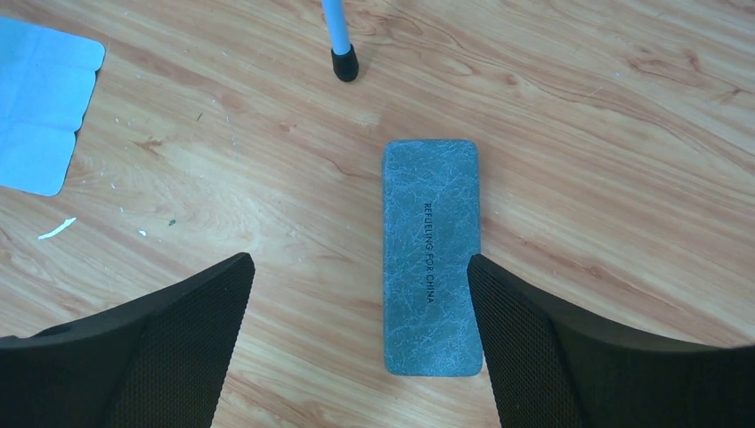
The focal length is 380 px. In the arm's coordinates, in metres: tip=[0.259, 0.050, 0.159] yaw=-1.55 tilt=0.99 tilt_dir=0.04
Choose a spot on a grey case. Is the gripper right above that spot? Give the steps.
Grey case: at (431, 167)
Spot straight below the gripper: (372, 260)
Offset right in the picture ≈ 0.041 m
Offset up in the picture ≈ 0.063 m
Picture right, in the arm's axes = (cos(yaw), sin(yaw)) = (cos(-1.55), sin(-1.55)) = (0.021, -1.000)
Picture up, in the arm's axes = (-sin(yaw), cos(yaw)) = (1.000, 0.021)
Move = offset right × picture right + offset up × picture up = 0.041 × (0.021, -1.000) + 0.063 × (1.000, 0.021) = (0.064, -0.040) m
New position = tip + move = (0.259, 0.050) + (0.064, -0.040) = (0.323, 0.010) m
Distance to move = √(0.064² + (-0.040)²) = 0.075 m
Lined up (within 0.02 m)? 0.075 ≥ 0.02, so no
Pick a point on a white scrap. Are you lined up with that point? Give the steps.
White scrap: at (69, 220)
Spot straight below the gripper: (372, 260)
Offset right in the picture ≈ -0.245 m
Offset up in the picture ≈ 0.030 m
Picture right, in the arm's axes = (cos(yaw), sin(yaw)) = (cos(-1.55), sin(-1.55)) = (0.021, -1.000)
Picture up, in the arm's axes = (-sin(yaw), cos(yaw)) = (1.000, 0.021)
Move = offset right × picture right + offset up × picture up = -0.245 × (0.021, -1.000) + 0.030 × (1.000, 0.021) = (0.025, 0.246) m
New position = tip + move = (0.259, 0.050) + (0.025, 0.246) = (0.284, 0.296) m
Distance to move = √(0.025² + 0.246²) = 0.247 m
Lined up (within 0.02 m)? 0.247 ≥ 0.02, so no
